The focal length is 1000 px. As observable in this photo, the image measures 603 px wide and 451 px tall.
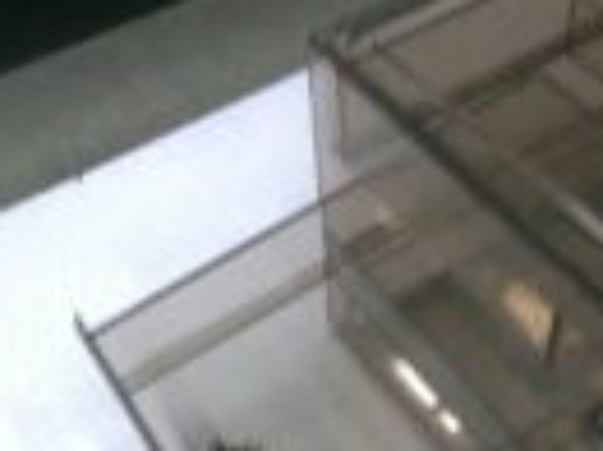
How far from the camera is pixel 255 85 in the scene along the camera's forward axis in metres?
1.394

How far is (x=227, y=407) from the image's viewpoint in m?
0.285

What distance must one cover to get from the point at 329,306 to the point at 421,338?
0.047 metres

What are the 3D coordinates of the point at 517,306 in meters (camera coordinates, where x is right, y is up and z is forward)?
(0.041, -0.016, 0.198)

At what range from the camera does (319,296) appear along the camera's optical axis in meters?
0.284

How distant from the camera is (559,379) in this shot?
19.5cm

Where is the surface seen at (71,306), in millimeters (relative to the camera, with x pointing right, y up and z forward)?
(-75, -26, 317)

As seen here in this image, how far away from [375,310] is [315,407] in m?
0.041

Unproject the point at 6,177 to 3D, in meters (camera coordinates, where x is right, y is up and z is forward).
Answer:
(-0.395, 0.065, 1.313)

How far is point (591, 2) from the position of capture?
0.256m

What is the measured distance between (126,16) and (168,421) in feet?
3.382

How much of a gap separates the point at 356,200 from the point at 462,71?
39 mm

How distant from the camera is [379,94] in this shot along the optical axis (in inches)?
8.53

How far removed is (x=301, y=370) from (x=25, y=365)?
86 millimetres

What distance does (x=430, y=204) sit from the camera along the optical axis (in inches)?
8.36

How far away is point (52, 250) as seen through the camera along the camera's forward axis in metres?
0.336

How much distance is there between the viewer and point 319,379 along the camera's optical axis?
28.7cm

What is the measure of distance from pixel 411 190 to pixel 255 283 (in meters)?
0.052
